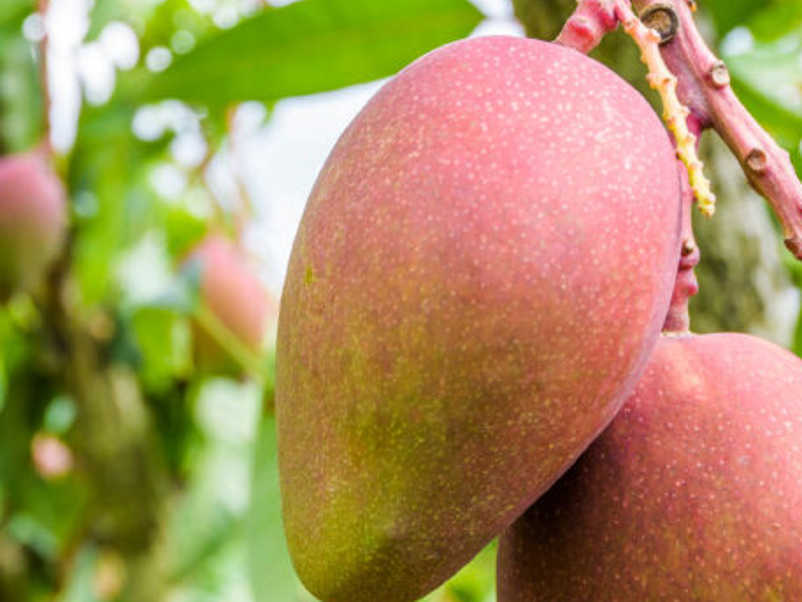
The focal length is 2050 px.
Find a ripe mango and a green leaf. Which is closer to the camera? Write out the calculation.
Ripe mango: at (465, 306), depth ~ 45.4 cm
Green leaf: at (320, 44), depth ~ 75.5 cm
Compare the depths: 45.4 < 75.5
Answer: ripe mango
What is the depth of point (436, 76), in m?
0.475
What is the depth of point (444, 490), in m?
0.464
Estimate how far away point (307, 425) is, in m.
0.473
